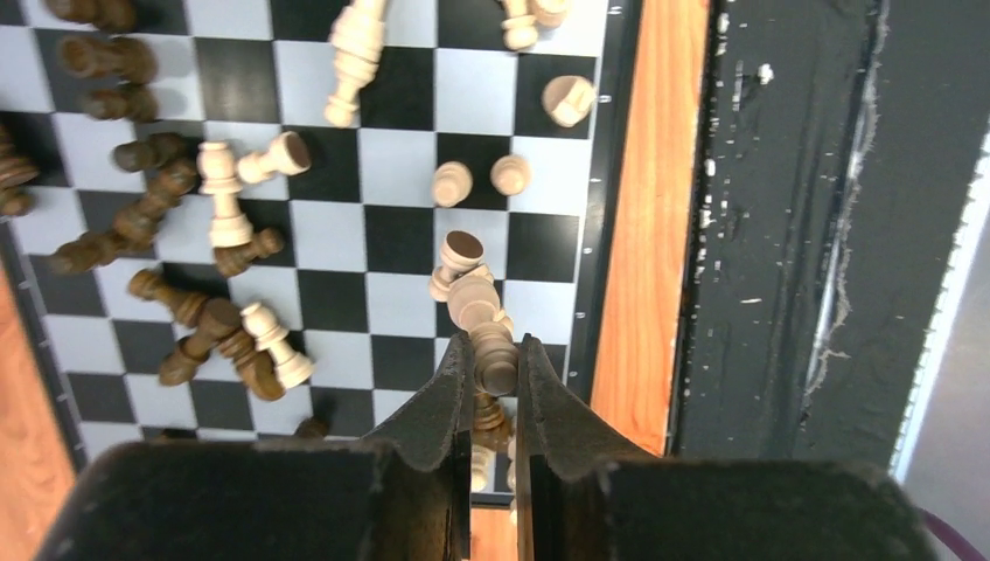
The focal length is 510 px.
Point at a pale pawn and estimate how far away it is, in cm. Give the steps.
Position in the image: (293, 367)
Edges: (250, 305), (302, 381)
Span in pixels = sqrt((302 - 250)^2 + (381 - 305)^2) = 92 px
Actual span: about 4.2 cm
Distance from the camera = focal length * actual span / span in pixels = 510 * 4.2 / 92 = 23.3 cm
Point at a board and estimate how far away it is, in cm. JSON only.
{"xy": [242, 87], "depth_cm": 20.2}
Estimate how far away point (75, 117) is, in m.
0.208
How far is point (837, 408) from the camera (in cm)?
26.8
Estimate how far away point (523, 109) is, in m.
0.203
